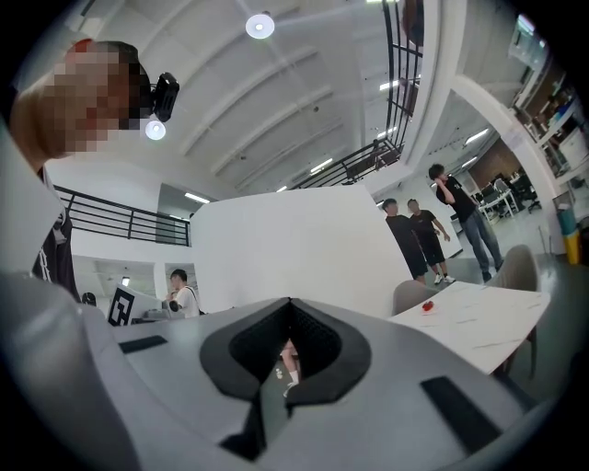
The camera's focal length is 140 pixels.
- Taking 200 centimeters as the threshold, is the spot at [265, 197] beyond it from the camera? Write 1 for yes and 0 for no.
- 1
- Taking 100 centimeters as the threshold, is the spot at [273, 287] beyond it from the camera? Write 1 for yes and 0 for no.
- 1
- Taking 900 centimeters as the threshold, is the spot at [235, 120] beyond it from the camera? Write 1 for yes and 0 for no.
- 0
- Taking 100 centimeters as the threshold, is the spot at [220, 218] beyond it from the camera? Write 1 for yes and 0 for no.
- 1
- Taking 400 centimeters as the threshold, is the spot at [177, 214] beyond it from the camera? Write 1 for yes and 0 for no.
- 1
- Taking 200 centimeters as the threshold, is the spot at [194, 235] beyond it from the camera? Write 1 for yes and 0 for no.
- 1
